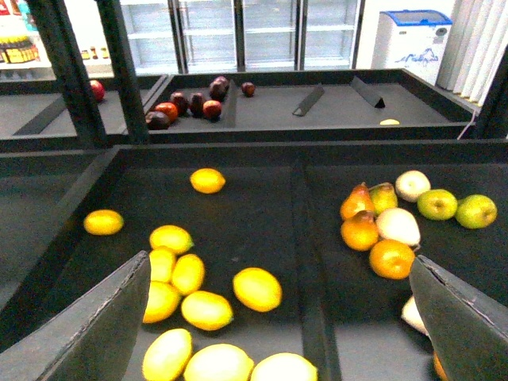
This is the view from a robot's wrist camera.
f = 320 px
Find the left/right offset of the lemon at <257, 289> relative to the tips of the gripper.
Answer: 0.4 cm to the left
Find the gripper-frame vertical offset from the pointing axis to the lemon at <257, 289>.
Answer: 31.8 cm down
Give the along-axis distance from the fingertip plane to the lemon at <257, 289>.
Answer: 28.9 cm
